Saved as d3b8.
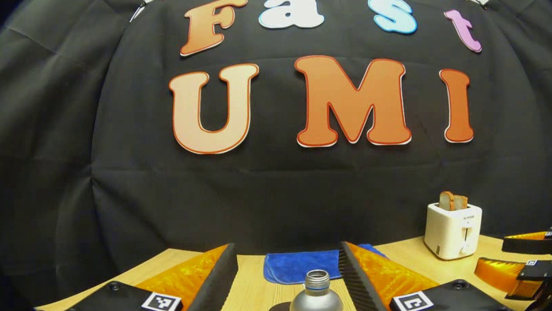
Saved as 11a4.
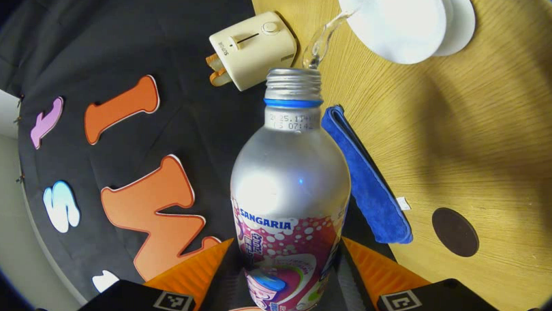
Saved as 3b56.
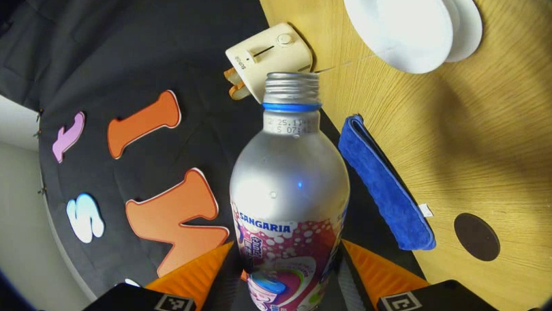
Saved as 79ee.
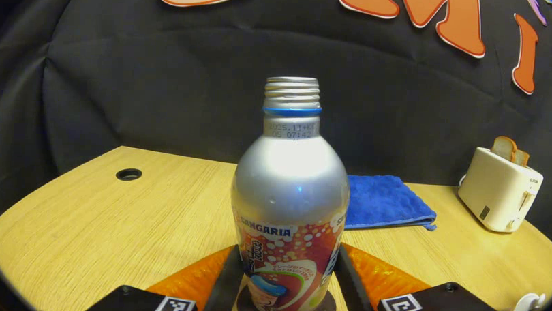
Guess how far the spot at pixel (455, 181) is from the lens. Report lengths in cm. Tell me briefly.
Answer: Estimated at 43.1 centimeters.
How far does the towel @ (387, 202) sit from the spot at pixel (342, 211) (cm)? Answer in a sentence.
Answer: They're about 28.4 centimeters apart.
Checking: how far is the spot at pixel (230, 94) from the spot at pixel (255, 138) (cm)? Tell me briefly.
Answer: ~10.6 centimeters
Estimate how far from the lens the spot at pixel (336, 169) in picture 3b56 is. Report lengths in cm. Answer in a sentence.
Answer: It's roughly 9.2 centimeters from the lens.
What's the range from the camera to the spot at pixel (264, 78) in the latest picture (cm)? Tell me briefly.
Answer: Approximately 35.7 centimeters.
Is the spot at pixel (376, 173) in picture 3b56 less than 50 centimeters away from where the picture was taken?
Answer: Yes.
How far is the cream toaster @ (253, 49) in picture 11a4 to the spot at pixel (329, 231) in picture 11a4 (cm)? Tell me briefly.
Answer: approx 36.2 centimeters
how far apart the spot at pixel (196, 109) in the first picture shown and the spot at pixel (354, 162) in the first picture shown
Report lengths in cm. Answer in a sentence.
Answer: They're about 51.0 centimeters apart.
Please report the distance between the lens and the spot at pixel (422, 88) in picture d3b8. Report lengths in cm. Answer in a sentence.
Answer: I'd say 58.2 centimeters.
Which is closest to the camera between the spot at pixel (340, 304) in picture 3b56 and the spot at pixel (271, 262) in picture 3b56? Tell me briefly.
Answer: Going with the spot at pixel (271, 262) in picture 3b56.
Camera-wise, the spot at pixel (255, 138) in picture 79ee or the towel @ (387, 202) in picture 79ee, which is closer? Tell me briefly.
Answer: Should be the towel @ (387, 202) in picture 79ee.
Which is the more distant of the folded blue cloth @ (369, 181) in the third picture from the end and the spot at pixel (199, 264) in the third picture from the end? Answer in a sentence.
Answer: The folded blue cloth @ (369, 181) in the third picture from the end is the more distant one.
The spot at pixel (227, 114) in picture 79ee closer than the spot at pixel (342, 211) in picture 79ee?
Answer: No.
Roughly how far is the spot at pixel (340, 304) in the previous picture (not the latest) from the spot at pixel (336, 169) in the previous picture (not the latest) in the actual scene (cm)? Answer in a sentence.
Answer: I get 54.6 centimeters.
